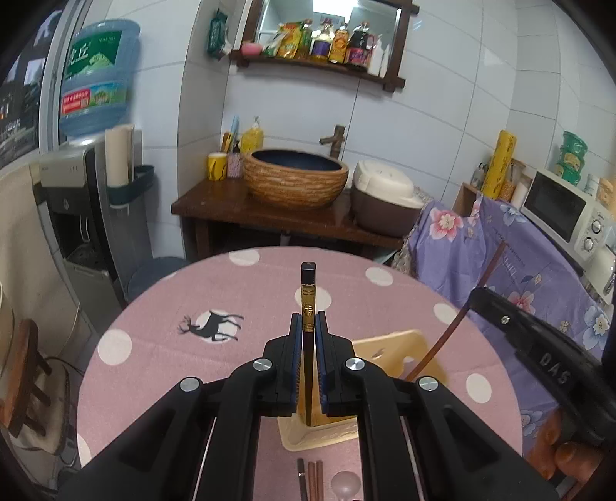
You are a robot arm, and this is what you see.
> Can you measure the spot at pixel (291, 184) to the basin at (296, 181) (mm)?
It's about 19 mm.
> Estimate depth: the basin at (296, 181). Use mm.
Roughly 673 mm.
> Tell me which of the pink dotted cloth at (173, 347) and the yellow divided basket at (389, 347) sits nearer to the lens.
That would be the yellow divided basket.
